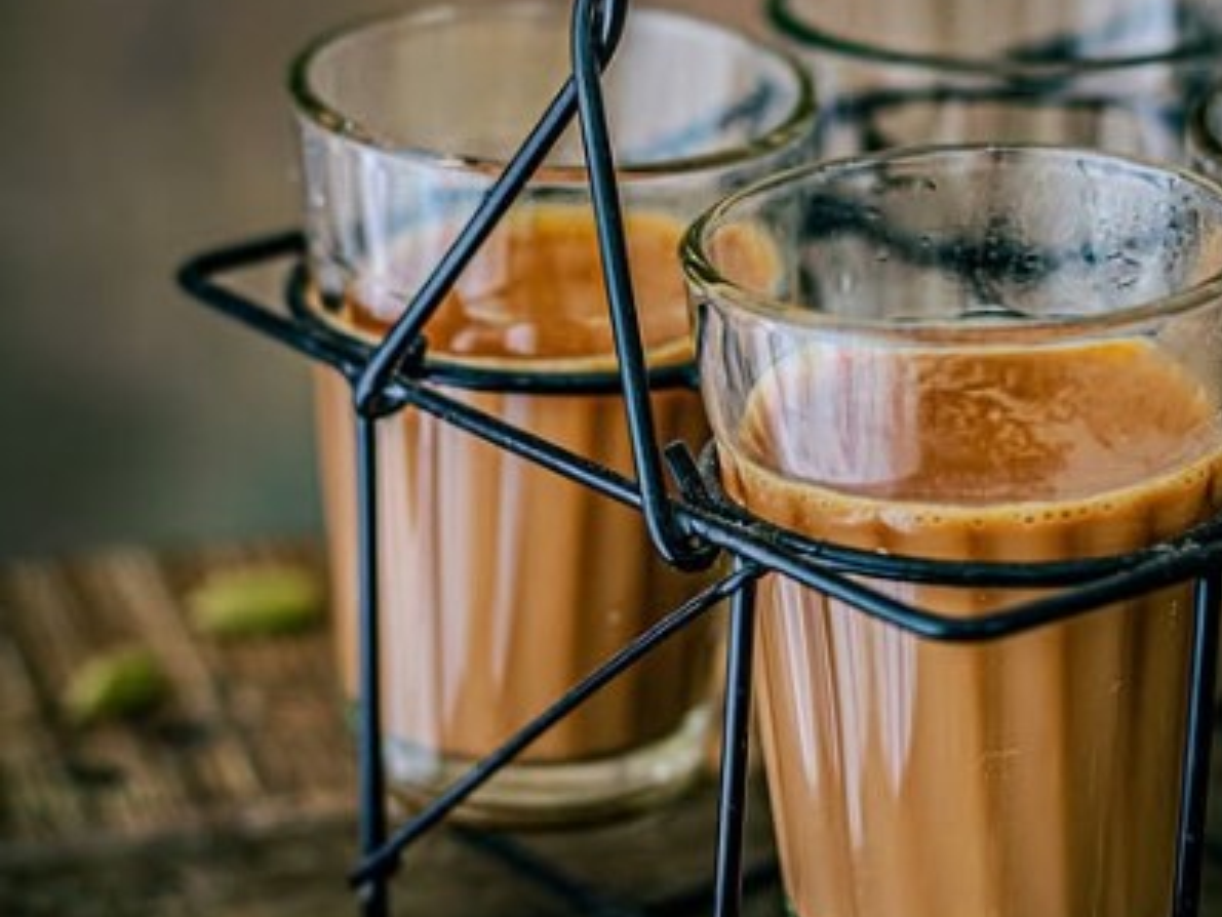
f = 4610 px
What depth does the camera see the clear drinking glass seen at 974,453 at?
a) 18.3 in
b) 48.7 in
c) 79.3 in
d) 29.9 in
a)

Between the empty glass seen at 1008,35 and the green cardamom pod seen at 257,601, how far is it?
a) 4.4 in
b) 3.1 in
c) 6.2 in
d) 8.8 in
c)

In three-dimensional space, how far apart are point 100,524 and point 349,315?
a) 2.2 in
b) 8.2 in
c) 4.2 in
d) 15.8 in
d)

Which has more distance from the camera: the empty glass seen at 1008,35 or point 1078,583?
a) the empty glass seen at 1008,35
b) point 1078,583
a)

